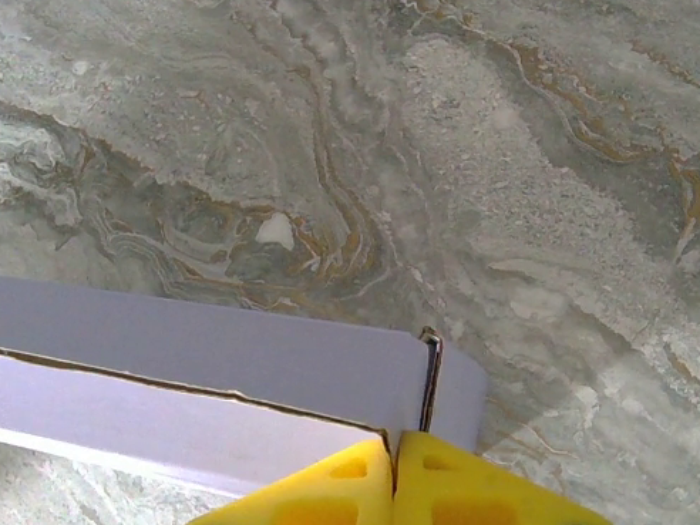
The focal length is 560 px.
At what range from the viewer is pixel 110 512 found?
28.0 centimetres

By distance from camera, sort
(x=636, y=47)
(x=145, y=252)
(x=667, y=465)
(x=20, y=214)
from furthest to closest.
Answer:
(x=20, y=214) → (x=145, y=252) → (x=636, y=47) → (x=667, y=465)

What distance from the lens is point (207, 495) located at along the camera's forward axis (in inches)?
10.49

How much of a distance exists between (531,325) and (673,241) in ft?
0.235

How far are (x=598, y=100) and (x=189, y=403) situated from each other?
0.234 metres

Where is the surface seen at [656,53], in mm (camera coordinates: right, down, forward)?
(145, -99, 252)

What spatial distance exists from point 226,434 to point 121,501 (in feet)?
0.695

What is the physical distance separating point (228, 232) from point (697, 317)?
226 millimetres

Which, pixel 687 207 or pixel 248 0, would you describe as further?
pixel 248 0

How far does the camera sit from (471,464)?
80 millimetres

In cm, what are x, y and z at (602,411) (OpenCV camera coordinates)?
(10.6, 6.3, 22.6)

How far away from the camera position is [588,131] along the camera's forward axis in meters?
0.253

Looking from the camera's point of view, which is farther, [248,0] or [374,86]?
[248,0]

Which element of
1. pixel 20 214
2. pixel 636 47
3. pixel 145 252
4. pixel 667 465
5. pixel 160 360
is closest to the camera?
pixel 160 360

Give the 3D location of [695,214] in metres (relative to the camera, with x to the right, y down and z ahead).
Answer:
(0.151, -0.021, 0.232)

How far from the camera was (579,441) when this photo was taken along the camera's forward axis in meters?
0.226

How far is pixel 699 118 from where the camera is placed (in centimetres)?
24.0

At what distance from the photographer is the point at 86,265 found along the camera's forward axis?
31.9 cm

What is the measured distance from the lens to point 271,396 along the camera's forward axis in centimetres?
10.1

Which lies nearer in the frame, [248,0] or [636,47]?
[636,47]

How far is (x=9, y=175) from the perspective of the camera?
35.0cm

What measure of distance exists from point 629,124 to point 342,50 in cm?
15.3

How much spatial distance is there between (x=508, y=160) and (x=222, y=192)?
151 mm
